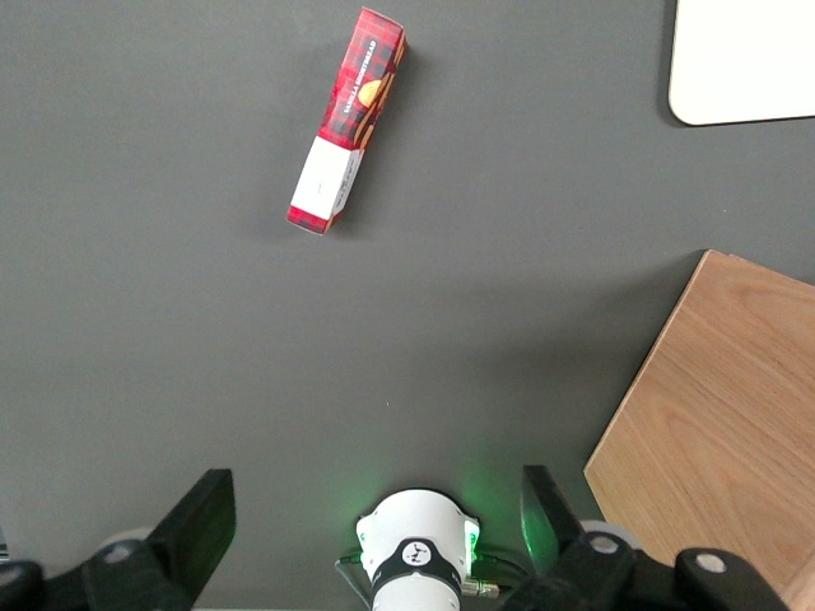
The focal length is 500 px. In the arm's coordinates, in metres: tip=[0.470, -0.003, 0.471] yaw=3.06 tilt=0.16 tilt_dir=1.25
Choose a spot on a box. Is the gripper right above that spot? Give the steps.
Box: at (377, 45)
Spot straight below the gripper: (413, 232)
Offset right in the image ≈ -0.029 m
Offset up in the image ≈ 0.190 m
Image right, in the arm's axes = (cos(yaw), sin(yaw)) = (cos(3.06), sin(3.06)) = (-0.997, 0.082)
Image up, in the arm's axes = (-sin(yaw), cos(yaw)) = (-0.082, -0.997)
Move = offset right · image right + offset up · image up = -0.029 · (-0.997, 0.082) + 0.190 · (-0.082, -0.997) = (0.013, -0.192) m
Target = tip + move = (0.470, -0.003) + (0.013, -0.192) = (0.483, -0.195) m
Length of the move = √(0.013² + (-0.192)²) = 0.192 m
Lined up (within 0.02 m)? 0.192 ≥ 0.02, so no
